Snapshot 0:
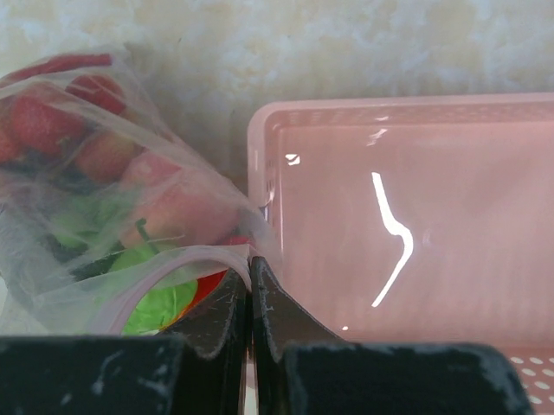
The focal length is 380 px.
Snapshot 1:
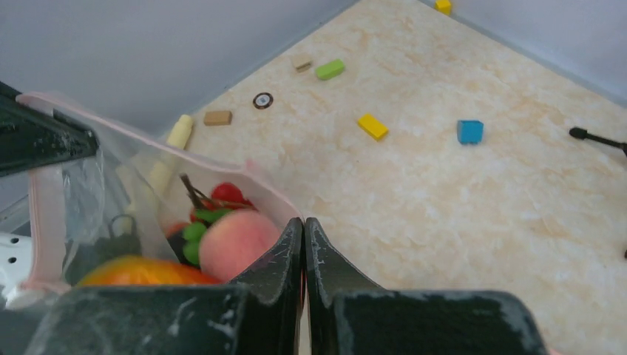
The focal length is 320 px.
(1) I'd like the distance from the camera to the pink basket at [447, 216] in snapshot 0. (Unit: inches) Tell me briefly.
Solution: 12.4 in from the camera.
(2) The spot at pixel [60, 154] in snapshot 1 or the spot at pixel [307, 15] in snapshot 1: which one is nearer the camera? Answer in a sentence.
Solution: The spot at pixel [60, 154] in snapshot 1 is the nearer one.
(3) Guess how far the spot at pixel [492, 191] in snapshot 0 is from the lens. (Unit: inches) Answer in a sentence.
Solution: I'd say 12.3 in.
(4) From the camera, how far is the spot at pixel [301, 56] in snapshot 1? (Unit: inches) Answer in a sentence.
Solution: I'd say 25.4 in.
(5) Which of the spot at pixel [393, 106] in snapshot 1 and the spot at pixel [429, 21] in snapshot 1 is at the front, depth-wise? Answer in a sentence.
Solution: That would be the spot at pixel [393, 106] in snapshot 1.
